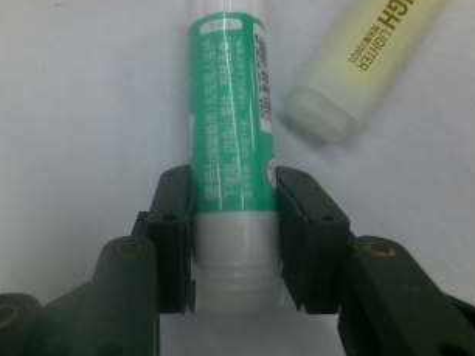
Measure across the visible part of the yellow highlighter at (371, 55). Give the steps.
Physical size ≈ 2.5 cm
Edge pixels: (333, 30), (396, 72)
Size in pixels = √((396 - 333)² + (72 - 30)²) = 76 px
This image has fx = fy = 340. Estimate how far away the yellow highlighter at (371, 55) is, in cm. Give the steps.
Depth = focal length · physical size / size in pixels = 340 · 2.5 / 76 = 11.2 cm
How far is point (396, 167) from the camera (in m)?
0.12
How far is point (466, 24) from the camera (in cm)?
12.3
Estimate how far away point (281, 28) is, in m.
0.12
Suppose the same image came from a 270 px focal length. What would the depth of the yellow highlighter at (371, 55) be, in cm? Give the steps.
Depth = focal length · physical size / size in pixels = 270 · 2.5 / 76 = 8.9 cm
